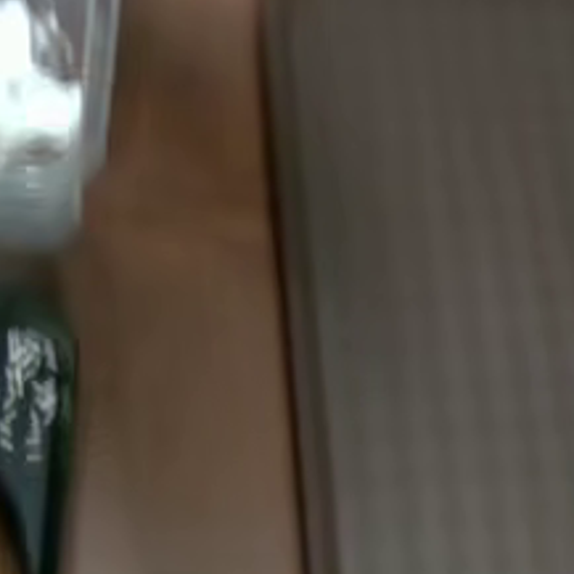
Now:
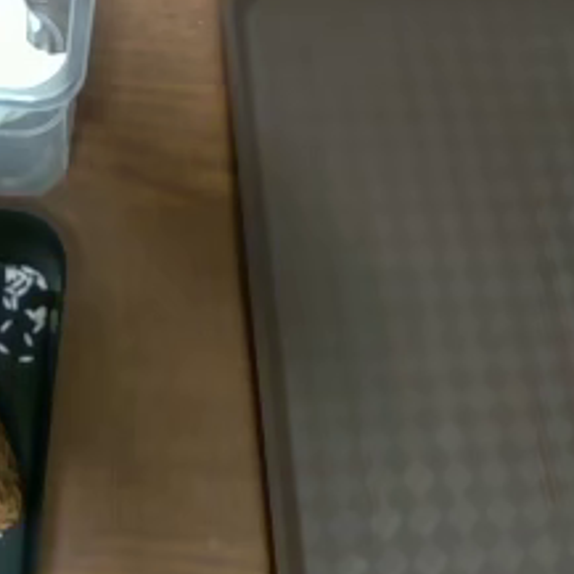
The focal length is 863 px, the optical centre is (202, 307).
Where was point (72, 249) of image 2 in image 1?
[86, 311]
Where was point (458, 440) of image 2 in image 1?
[526, 540]
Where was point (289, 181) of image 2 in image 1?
[339, 227]
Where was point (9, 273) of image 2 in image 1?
[12, 337]
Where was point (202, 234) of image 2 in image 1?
[236, 292]
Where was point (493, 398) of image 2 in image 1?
[567, 490]
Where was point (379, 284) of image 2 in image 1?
[440, 353]
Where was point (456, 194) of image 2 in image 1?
[531, 243]
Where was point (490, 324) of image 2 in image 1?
[566, 401]
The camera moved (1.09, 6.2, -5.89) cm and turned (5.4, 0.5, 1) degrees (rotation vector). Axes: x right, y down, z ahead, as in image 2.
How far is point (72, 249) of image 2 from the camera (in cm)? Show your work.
In image 1: (86, 311)
Lens distortion: small
With the camera's turn undone = (86, 311) rotated by (-5.4, -0.5, -1) degrees = (79, 395)
Parallax in y = 395 - 249 = 146 px
Pixels from centre = 395 - 307 = 88 px
Depth = (focal length * move down - pixels from centre * move ahead) / parallax = (863 * 6.2 - 88 * (-5.89)) / 146 = (5350.6 - (-518.32)) / 146 = 5868.92 / 146 = 40.2 cm
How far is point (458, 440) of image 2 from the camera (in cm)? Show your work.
In image 1: (526, 540)
Lens distortion: small
With the camera's turn undone = (526, 540) rotated by (-5.4, -0.5, -1) degrees = (532, 623)
Parallax in y = 623 - 440 = 183 px
Pixels from centre = 623 - 307 = 316 px
Depth = (focal length * move down - pixels from centre * move ahead) / parallax = (863 * 6.2 - 316 * (-5.89)) / 183 = (5350.6 - (-1861.24)) / 183 = 7211.84 / 183 = 39.4 cm
